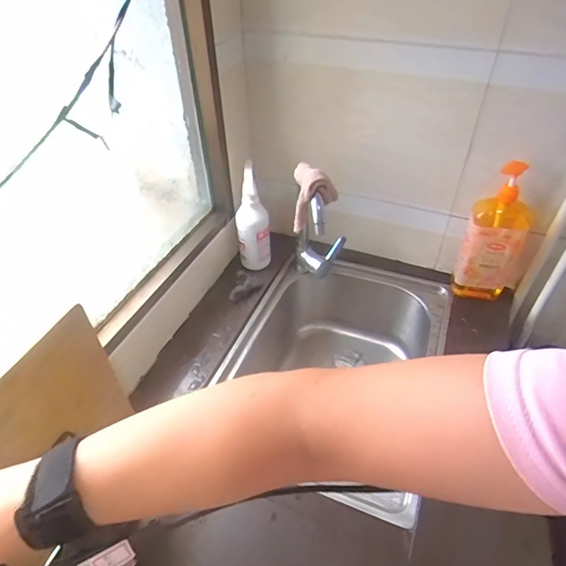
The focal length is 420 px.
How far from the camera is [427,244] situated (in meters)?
0.96

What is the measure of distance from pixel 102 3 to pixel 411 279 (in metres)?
0.81

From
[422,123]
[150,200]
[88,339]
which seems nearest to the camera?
[88,339]

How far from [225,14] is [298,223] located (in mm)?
387

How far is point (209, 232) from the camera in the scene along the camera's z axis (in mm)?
932

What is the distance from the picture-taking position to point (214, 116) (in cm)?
77.5

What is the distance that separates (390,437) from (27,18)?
90.5 centimetres

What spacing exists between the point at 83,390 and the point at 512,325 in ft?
2.83

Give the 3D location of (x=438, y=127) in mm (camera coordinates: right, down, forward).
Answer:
(295, -294, 804)

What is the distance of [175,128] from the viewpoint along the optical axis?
2.918ft

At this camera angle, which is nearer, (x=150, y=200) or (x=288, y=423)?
(x=288, y=423)

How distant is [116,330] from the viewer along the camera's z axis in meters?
0.70

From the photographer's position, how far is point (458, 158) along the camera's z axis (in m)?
0.83

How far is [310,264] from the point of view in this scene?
3.143 feet

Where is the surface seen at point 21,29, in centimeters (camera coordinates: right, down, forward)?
(-46.1, -44.8, 74.9)

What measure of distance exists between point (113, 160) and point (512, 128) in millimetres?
809

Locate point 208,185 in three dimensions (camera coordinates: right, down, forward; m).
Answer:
(-0.152, -0.200, 0.869)

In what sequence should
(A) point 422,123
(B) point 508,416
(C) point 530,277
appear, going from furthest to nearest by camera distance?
(C) point 530,277 > (A) point 422,123 > (B) point 508,416

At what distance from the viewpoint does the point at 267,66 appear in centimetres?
83.7

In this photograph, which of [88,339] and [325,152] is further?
[325,152]

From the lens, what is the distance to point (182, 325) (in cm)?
85.5

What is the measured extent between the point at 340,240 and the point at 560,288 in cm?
46.9
